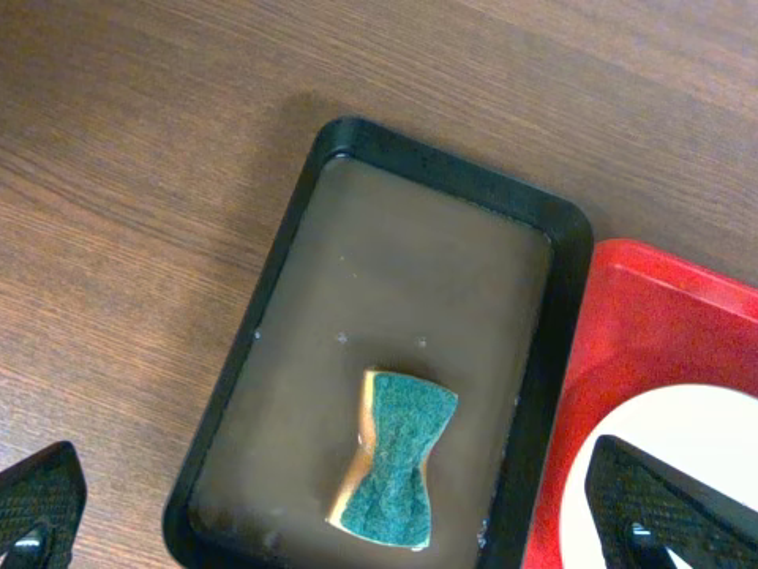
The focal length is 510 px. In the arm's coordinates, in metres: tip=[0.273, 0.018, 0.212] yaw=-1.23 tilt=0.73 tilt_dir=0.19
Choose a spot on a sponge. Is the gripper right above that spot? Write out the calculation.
Sponge: pixel (406, 408)
Spot straight below the gripper: (291, 437)
Gap right in the image ~ 0.065 m
Gap up in the image ~ 0.017 m
Image right, in the arm's axes = (cos(yaw), sin(yaw)) = (cos(-1.23), sin(-1.23)) = (0.334, -0.942)
Image up, in the arm's axes = (-sin(yaw), cos(yaw)) = (0.942, 0.334)
Move = gap right * image right + gap up * image up = 0.065 * (0.334, -0.942) + 0.017 * (0.942, 0.334) = (0.038, -0.056) m
New position = tip + move = (0.273, 0.018) + (0.038, -0.056) = (0.311, -0.038) m
Length of the move = sqrt(0.038**2 + (-0.056)**2) = 0.068 m
Lined up (within 0.02 m)? 0.068 >= 0.02, so no
